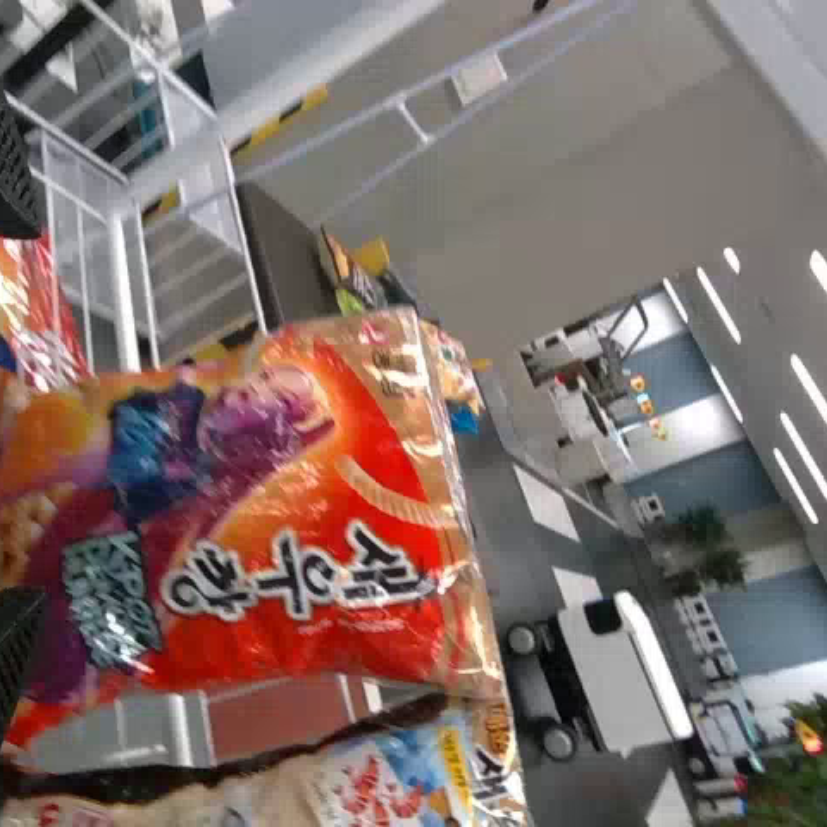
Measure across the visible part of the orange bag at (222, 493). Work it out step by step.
True span ≈ 12.6 cm
Edges: (202, 365), (251, 680)
Span in pixels = √((251 − 202)² + (680 − 365)²) = 319 px
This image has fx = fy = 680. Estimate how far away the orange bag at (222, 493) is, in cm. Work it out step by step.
Depth = focal length × true span ÷ span in pixels = 680 × 12.6 ÷ 319 = 26.9 cm
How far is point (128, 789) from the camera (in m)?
0.236
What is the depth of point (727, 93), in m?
1.394
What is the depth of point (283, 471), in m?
0.255
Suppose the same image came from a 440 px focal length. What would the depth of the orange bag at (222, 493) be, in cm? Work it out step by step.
Depth = focal length × true span ÷ span in pixels = 440 × 12.6 ÷ 319 = 17.4 cm
